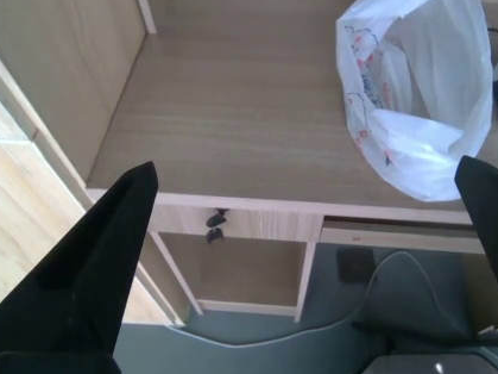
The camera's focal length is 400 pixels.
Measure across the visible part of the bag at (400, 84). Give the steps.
Real span ≈ 18.4 cm
Opposite edges: (342, 84), (491, 84)
Apparent span = 491 - 342 = 149 px
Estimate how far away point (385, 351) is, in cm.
109.0
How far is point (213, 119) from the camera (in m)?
0.593
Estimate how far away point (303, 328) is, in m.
1.126
